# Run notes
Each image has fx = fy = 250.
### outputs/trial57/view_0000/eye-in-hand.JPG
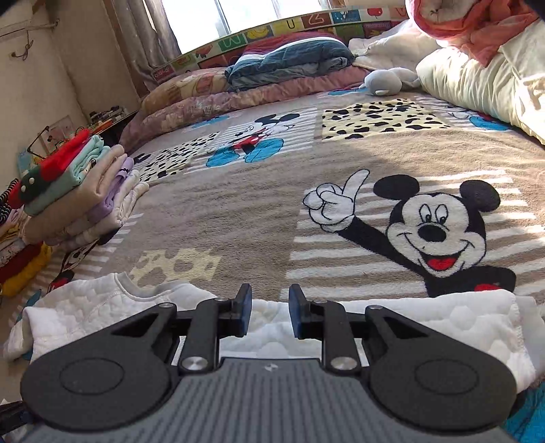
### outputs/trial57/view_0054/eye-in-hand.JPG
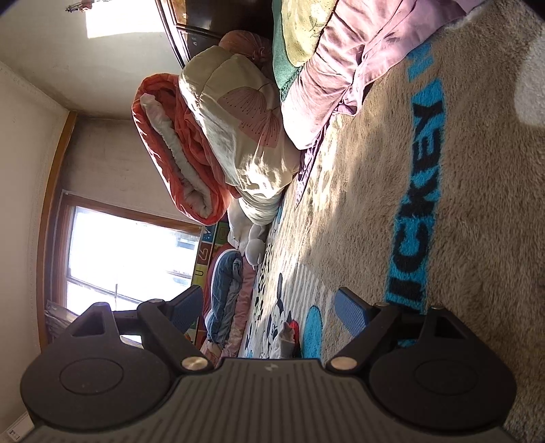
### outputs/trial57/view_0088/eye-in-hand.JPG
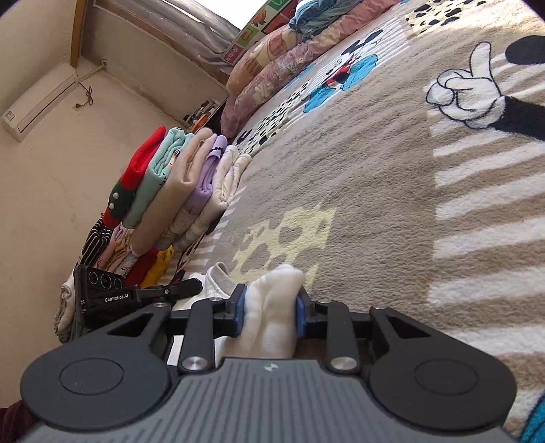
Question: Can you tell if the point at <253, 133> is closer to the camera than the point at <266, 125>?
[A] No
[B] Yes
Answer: A

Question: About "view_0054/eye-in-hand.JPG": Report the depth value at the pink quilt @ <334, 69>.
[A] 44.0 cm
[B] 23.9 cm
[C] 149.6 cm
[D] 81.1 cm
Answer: B

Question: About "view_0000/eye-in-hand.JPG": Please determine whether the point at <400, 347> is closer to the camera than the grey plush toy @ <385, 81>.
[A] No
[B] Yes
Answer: B

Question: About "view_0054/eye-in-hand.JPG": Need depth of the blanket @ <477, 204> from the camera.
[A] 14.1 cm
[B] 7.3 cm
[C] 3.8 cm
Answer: B

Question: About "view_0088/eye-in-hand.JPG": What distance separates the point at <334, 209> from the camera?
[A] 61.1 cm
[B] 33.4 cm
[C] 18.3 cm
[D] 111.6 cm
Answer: C

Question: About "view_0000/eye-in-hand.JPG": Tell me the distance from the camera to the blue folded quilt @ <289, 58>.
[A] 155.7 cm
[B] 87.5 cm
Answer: B

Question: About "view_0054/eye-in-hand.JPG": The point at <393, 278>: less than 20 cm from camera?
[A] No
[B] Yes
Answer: B

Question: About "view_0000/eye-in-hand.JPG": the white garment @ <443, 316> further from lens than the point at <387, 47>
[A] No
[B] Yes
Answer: A

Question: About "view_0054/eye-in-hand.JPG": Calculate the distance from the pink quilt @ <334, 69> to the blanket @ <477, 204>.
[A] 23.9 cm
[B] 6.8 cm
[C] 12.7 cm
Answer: A

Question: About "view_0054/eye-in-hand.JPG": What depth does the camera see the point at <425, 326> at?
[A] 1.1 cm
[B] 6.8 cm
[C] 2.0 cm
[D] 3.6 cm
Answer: B

